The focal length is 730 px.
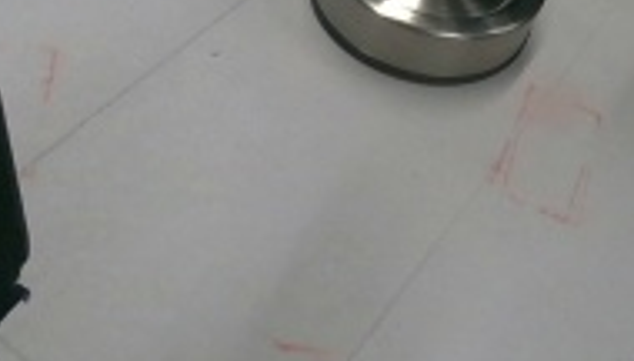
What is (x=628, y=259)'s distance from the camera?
194mm

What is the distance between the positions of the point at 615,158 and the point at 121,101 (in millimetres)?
143

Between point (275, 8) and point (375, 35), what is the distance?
36 mm

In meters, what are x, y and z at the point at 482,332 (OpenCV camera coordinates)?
(0.040, 0.037, 0.176)

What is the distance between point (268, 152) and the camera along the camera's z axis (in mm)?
195

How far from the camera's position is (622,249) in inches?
7.68

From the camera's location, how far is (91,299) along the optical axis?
166mm

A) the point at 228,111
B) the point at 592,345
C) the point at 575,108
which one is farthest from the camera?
the point at 575,108

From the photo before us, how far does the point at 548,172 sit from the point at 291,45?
3.30 inches

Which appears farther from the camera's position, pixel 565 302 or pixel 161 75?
pixel 161 75

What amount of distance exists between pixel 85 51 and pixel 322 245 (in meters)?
0.087

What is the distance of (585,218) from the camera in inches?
7.82

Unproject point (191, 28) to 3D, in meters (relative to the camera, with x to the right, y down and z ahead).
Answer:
(-0.037, -0.045, 0.215)

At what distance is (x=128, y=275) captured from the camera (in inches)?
6.71

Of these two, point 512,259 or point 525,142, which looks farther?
point 525,142

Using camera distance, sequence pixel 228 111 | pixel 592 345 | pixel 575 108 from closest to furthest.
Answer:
pixel 592 345 < pixel 228 111 < pixel 575 108

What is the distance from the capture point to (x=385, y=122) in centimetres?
20.6

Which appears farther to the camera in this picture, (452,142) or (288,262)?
(452,142)

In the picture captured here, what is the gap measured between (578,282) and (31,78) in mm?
156

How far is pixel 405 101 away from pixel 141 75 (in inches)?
2.96

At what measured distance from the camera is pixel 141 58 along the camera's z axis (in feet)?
0.677

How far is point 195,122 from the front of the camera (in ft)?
0.646

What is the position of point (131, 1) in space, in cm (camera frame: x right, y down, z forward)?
(-5.5, -5.3, 21.8)
